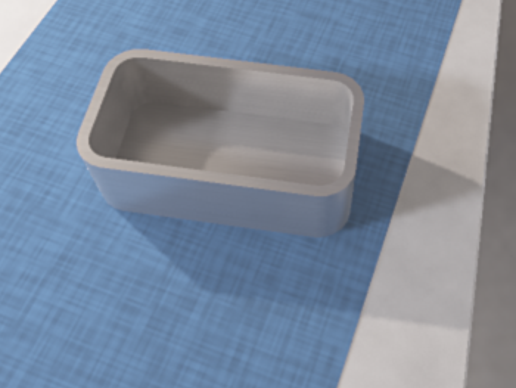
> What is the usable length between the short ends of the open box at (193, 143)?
16.1 cm.
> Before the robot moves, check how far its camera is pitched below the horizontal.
62°.
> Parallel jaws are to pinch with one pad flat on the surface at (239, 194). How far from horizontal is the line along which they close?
0°.
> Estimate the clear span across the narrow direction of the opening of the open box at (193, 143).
8.0 cm.
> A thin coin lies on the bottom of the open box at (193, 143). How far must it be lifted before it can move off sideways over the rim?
5.2 cm.
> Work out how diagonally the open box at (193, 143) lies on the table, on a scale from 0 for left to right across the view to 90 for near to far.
11°.
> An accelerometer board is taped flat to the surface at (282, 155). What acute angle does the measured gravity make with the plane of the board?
90°.
